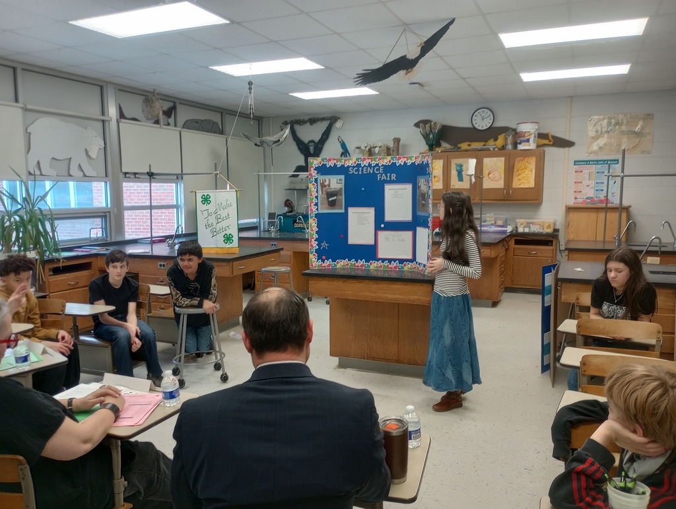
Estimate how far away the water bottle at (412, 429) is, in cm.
188.3
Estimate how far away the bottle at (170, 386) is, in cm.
203.1
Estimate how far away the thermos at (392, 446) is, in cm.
166.1
